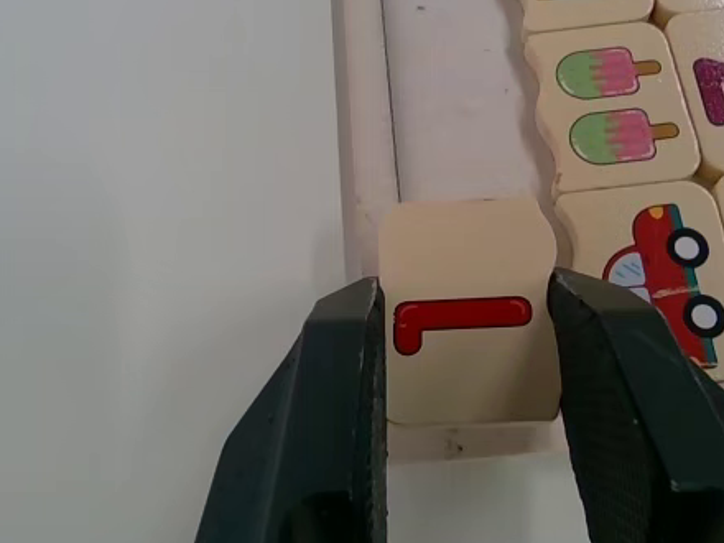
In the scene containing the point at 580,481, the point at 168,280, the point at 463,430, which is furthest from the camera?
the point at 168,280

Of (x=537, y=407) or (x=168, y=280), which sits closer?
(x=537, y=407)

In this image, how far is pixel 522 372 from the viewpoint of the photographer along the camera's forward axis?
0.095m

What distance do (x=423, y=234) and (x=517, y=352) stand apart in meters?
0.024

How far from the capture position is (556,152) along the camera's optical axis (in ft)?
0.391

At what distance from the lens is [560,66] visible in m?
0.123

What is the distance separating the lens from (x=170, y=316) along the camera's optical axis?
13.2 centimetres

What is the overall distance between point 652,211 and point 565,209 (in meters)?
0.016

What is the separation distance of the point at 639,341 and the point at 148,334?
0.311ft

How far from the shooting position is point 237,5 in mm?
148

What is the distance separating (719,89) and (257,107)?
0.095 metres

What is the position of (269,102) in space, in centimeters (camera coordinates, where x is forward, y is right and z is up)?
(14.0, -2.0, 3.7)

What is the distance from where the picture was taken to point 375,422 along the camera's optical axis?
0.243ft

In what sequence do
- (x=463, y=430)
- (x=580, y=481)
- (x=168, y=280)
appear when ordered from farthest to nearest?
(x=168, y=280) → (x=463, y=430) → (x=580, y=481)

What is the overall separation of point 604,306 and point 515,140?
0.056 m

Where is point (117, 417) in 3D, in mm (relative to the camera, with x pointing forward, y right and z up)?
(128, -46, -28)

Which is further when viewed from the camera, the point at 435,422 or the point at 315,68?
the point at 315,68

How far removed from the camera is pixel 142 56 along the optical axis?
150 millimetres

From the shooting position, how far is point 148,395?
0.420 feet

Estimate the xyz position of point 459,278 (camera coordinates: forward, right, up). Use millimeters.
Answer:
(99, 15, -1)

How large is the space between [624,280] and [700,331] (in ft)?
0.049

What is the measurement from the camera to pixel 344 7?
5.53 inches

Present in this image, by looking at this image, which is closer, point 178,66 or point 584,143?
point 584,143
